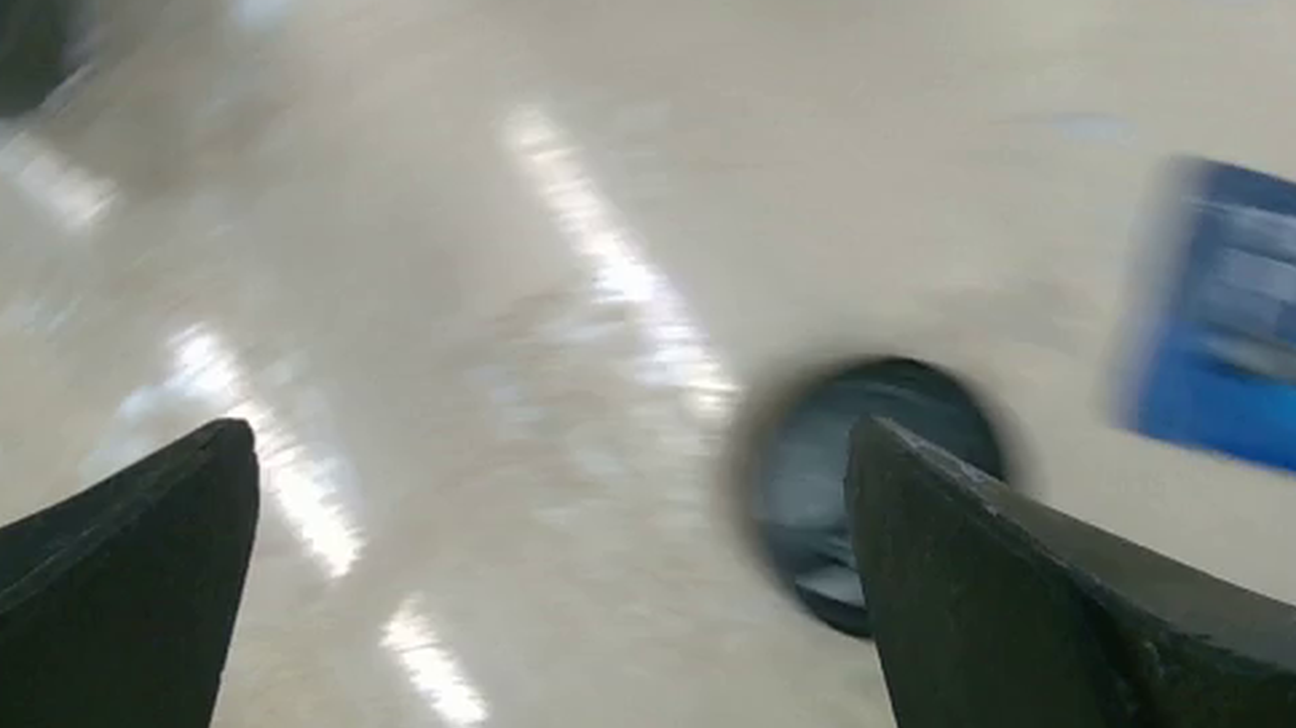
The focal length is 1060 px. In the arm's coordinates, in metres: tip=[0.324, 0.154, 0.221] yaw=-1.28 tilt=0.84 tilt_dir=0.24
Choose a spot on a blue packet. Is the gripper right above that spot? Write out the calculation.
Blue packet: at (1267, 368)
Spot straight below the gripper: (515, 343)
Offset right in the image ≈ 0.274 m
Offset up in the image ≈ -0.008 m
Image right, in the arm's axes = (cos(yaw), sin(yaw)) = (cos(-1.28), sin(-1.28)) = (0.287, -0.958)
Image up, in the arm's axes = (-sin(yaw), cos(yaw)) = (0.958, 0.287)
Move = offset right * image right + offset up * image up = 0.274 * (0.287, -0.958) + (-0.008) * (0.958, 0.287) = (0.071, -0.265) m
New position = tip + move = (0.324, 0.154) + (0.071, -0.265) = (0.395, -0.111) m
Distance to move = sqrt(0.071^2 + (-0.265)^2) = 0.274 m
Lined up (within 0.02 m)? 0.274 >= 0.02, so no
